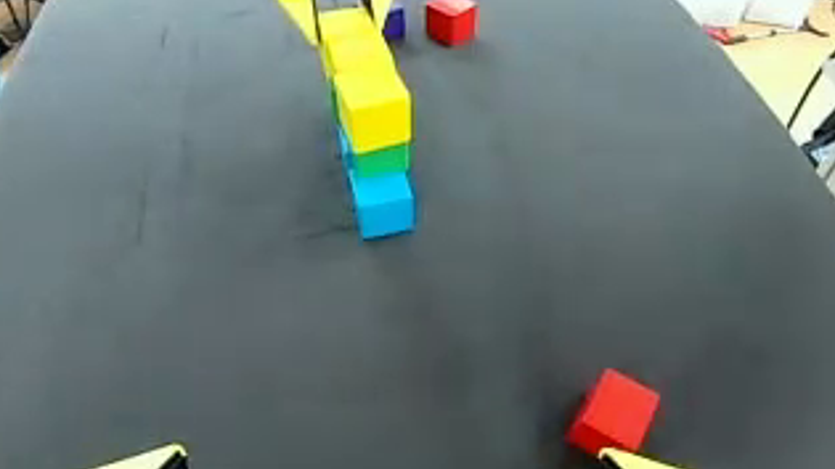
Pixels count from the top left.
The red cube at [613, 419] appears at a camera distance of 22.7cm.
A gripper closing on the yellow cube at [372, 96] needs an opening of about 3.4cm.
